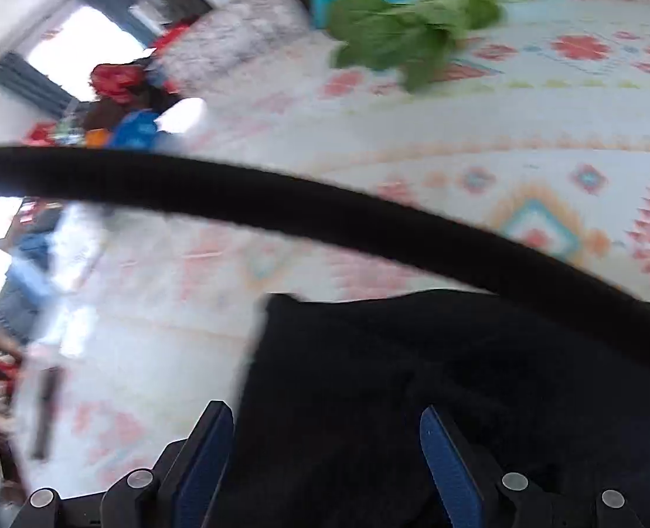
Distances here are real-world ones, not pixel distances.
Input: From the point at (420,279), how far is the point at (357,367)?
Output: about 64 mm
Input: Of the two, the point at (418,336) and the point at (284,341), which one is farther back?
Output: the point at (284,341)
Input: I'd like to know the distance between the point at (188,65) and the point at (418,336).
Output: about 873 mm
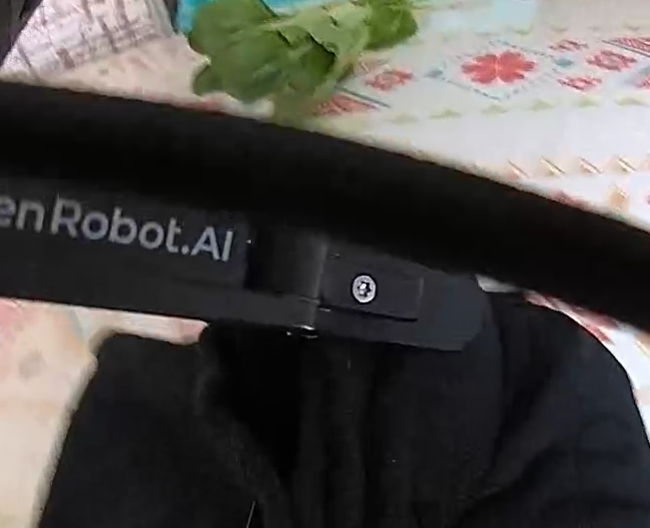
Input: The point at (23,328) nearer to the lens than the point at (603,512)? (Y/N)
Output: N
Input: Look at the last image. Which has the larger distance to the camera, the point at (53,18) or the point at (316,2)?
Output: the point at (53,18)
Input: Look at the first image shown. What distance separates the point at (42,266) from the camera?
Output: about 956 mm
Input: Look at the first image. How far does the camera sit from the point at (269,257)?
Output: about 290 mm
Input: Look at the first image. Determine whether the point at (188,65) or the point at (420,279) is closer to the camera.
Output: the point at (420,279)
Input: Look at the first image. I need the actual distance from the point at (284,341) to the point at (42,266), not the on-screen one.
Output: about 1192 mm
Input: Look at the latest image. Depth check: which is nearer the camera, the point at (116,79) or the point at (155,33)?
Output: the point at (116,79)
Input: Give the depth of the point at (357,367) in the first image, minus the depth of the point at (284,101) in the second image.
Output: -290 mm
